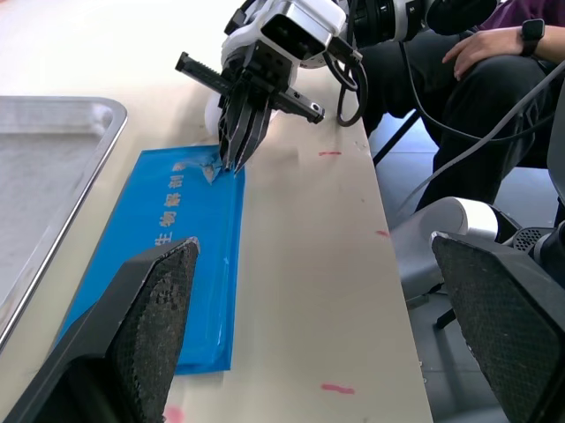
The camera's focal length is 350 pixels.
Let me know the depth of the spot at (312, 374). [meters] 0.175
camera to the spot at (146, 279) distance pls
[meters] 0.069
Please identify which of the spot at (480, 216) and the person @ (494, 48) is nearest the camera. spot at (480, 216)
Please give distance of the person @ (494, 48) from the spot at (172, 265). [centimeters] 78.3
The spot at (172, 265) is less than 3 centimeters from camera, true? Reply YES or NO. NO
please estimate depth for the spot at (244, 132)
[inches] 10.0
